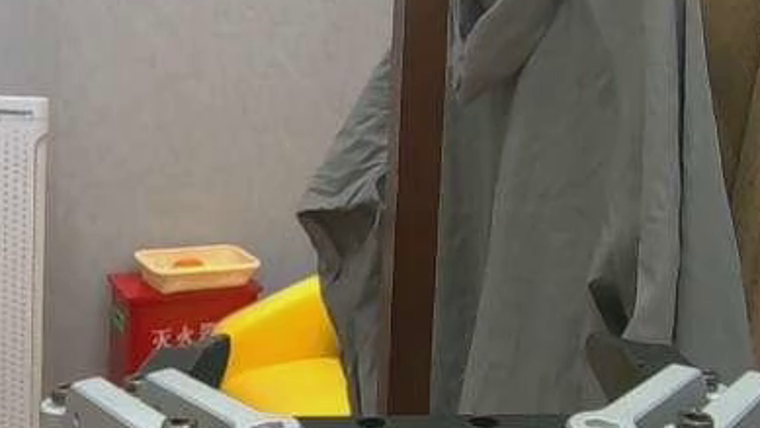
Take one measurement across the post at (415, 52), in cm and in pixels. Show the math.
Actual size ~ 3.9 cm
Edges: (393, 52), (446, 54)
Size in pixels = sqrt((446 - 393)**2 + (54 - 52)**2) = 53 px
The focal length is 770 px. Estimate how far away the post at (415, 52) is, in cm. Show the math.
Distance from the camera = focal length * actual size / size in pixels = 770 * 3.9 / 53 = 56.7 cm
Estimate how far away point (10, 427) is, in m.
1.449
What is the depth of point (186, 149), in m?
2.062
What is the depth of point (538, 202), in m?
0.528
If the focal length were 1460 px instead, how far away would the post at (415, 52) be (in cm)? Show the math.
Distance from the camera = focal length * actual size / size in pixels = 1460 * 3.9 / 53 = 107.4 cm
